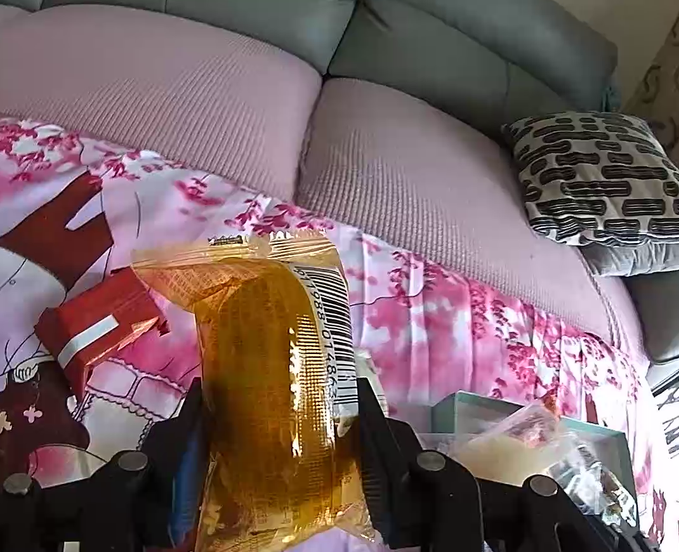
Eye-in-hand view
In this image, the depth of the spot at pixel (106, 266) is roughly 23.3 cm.
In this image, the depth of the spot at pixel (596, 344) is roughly 48.8 cm.
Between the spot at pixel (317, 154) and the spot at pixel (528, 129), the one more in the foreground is the spot at pixel (317, 154).
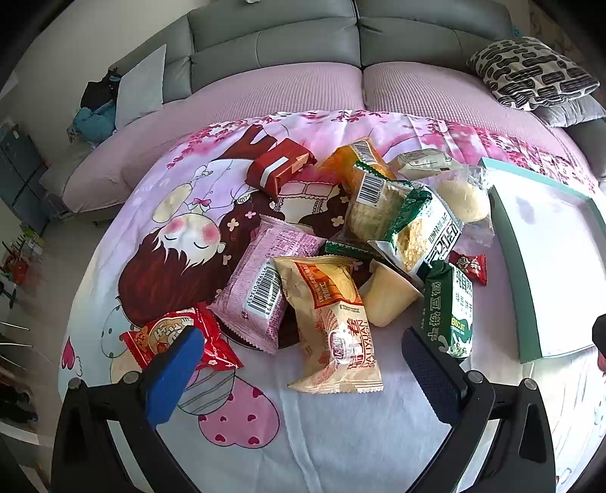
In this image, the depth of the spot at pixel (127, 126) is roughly 75.7 cm.
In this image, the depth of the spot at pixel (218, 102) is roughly 51.7 cm.
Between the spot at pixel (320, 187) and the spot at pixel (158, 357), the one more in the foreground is the spot at pixel (158, 357).
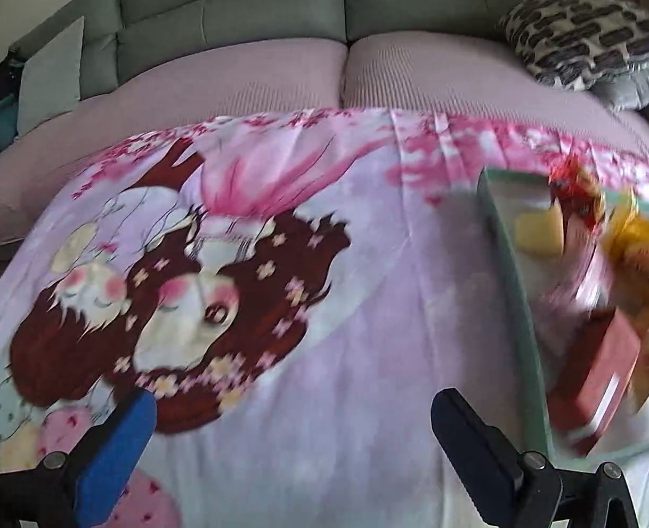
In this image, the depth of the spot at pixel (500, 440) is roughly 7.0 cm.
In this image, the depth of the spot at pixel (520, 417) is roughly 15.1 cm.
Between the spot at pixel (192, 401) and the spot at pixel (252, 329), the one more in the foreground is the spot at pixel (192, 401).
